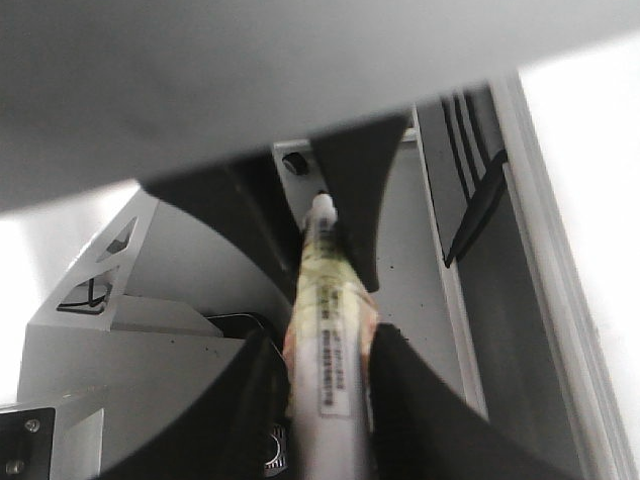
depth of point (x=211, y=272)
About 119.9 cm.
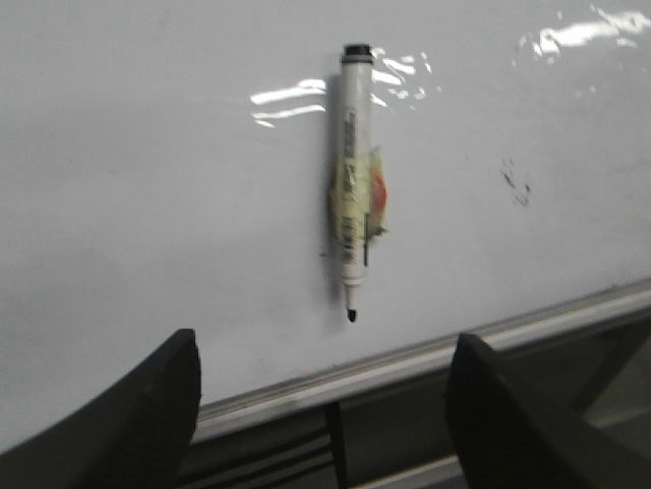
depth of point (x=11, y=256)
About 23.7 cm.
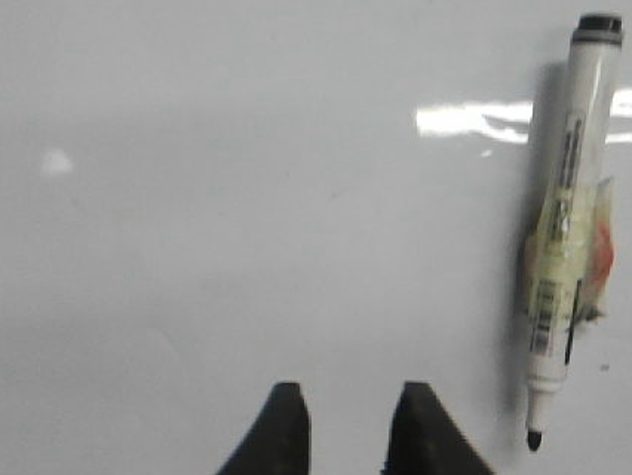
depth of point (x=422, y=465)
About 8.7 cm.
